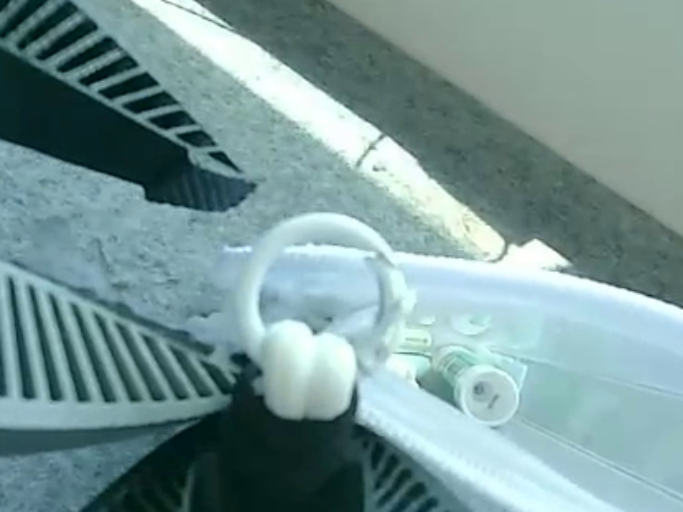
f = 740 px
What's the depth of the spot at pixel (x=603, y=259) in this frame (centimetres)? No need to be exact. 44cm
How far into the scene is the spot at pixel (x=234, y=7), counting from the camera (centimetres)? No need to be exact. 48cm
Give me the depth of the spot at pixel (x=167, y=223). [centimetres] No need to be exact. 34cm
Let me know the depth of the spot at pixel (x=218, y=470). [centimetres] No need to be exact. 11cm
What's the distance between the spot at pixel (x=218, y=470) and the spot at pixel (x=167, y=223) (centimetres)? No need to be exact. 25cm
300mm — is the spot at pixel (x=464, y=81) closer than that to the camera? Nope
